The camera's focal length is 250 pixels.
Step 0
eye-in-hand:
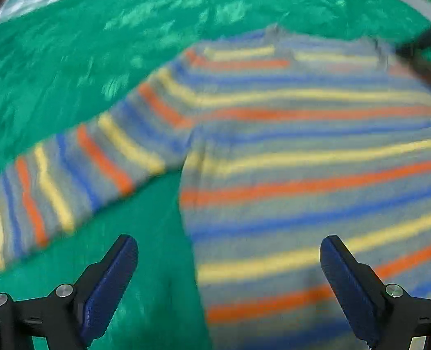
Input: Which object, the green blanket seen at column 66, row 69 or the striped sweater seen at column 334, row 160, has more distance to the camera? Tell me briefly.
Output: The green blanket is the more distant one.
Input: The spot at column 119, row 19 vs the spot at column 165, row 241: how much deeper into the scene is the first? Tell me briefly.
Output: The spot at column 119, row 19 is 221 millimeters farther back.
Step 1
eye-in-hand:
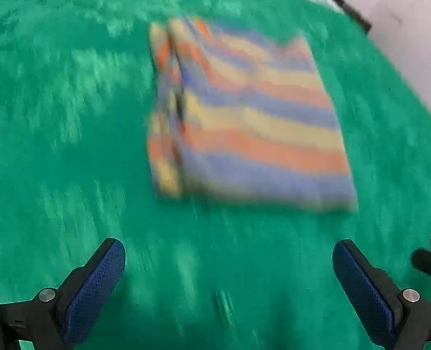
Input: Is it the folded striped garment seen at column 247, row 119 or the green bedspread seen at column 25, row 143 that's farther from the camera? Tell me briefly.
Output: The more distant is the folded striped garment.
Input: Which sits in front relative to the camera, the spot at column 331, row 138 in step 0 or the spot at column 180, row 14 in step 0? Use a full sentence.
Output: The closer one is the spot at column 331, row 138 in step 0.
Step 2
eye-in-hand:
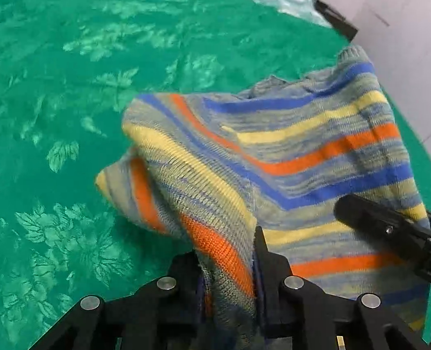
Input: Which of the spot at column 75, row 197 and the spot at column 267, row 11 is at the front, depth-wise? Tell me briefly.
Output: That would be the spot at column 75, row 197.
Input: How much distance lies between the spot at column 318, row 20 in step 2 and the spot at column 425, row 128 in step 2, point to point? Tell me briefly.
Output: I get 848 millimeters.
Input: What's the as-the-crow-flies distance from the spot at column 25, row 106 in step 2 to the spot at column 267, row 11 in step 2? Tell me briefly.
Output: That's roughly 755 millimeters.
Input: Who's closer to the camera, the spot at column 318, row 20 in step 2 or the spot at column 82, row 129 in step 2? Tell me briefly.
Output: That's the spot at column 82, row 129 in step 2.
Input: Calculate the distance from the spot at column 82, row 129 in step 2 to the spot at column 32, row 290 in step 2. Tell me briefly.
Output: Looks like 168 millimeters.
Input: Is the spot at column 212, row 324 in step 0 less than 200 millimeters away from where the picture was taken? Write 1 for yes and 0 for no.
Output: 1
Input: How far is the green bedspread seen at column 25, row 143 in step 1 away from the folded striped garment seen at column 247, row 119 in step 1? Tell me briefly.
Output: Estimated: 186 millimeters.
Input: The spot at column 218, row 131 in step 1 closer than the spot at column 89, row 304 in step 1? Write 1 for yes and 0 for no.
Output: 0
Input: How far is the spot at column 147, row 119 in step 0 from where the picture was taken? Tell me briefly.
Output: Approximately 228 millimeters.
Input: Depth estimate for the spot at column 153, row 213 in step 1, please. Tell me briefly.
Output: 160 millimeters from the camera.
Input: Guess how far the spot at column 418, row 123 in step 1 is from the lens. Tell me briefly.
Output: 408 millimeters or so.
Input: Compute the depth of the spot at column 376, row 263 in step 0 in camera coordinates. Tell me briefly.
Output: 142 millimeters from the camera.
